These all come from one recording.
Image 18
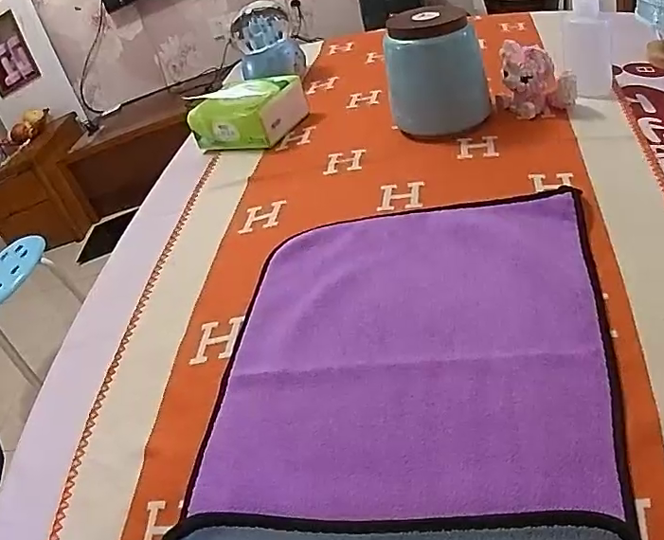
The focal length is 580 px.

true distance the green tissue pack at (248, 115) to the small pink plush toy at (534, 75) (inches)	14
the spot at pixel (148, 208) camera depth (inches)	29
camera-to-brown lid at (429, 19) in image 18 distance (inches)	23
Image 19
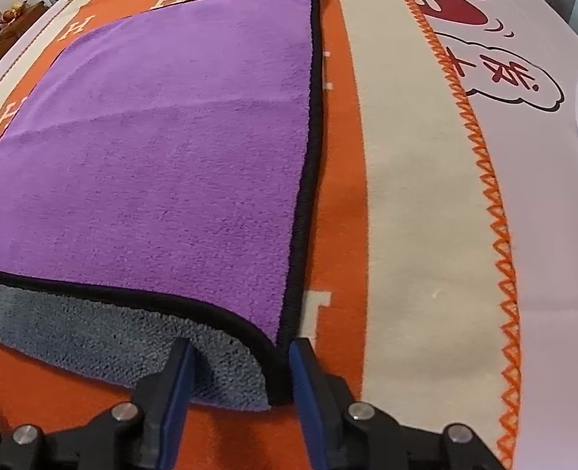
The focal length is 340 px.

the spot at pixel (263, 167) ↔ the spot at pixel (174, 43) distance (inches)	7
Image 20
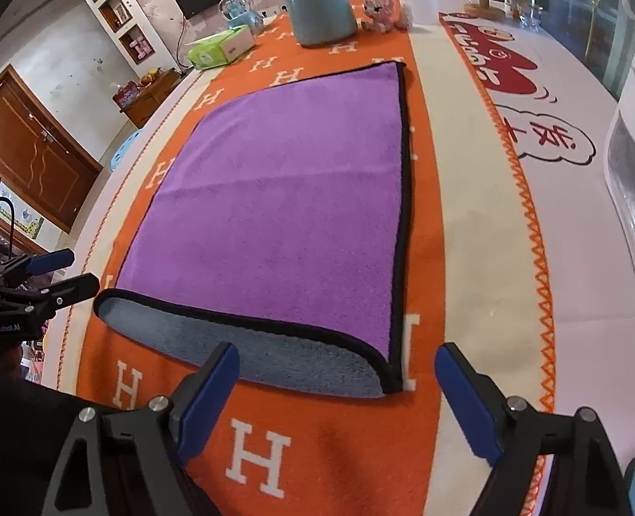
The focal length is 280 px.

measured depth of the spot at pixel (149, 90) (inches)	68
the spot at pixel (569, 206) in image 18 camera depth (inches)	19
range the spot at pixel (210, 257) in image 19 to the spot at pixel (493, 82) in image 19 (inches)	9
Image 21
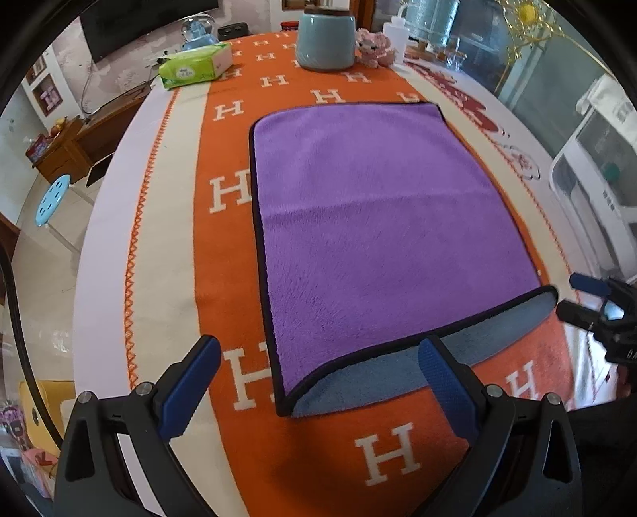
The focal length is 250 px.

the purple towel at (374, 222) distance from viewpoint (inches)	8
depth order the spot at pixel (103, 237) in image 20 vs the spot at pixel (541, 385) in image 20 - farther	spot at pixel (103, 237) in image 20
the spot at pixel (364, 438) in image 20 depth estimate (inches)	5
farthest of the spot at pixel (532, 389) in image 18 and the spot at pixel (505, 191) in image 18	spot at pixel (505, 191) in image 18
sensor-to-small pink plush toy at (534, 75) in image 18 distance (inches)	24
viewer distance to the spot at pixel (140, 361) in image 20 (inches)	8
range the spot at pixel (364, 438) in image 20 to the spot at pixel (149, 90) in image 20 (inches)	103
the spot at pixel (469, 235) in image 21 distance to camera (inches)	8
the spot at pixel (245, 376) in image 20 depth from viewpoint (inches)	6
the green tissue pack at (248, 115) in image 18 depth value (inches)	29
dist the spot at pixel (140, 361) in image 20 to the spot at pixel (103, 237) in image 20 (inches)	9
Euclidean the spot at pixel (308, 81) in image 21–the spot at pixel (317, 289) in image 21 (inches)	15
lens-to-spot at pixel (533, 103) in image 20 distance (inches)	8
